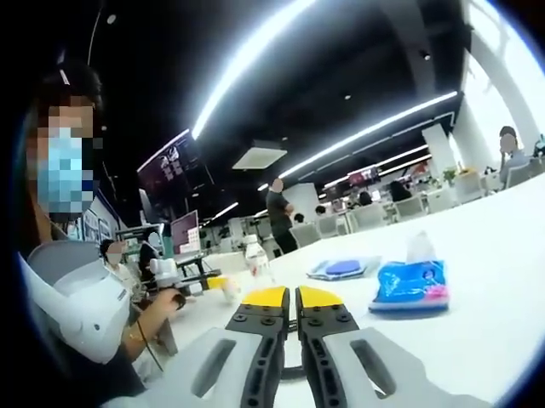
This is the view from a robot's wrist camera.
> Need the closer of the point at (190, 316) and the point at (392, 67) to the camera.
the point at (190, 316)
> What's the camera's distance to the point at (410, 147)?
452 cm
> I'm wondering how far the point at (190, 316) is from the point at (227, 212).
540 cm
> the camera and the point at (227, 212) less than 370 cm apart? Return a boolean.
false
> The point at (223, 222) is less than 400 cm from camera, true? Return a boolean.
false
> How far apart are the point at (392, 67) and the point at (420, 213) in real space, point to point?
266 cm
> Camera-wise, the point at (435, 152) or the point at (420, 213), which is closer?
the point at (420, 213)
